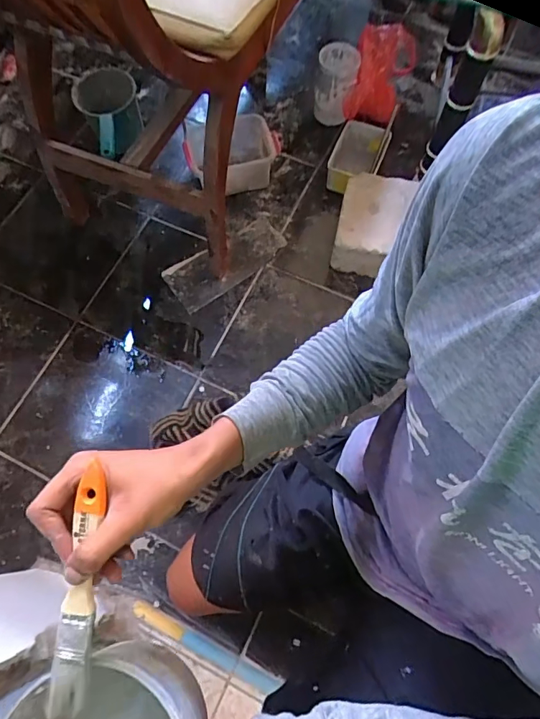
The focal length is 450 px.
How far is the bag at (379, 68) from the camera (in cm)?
102.4
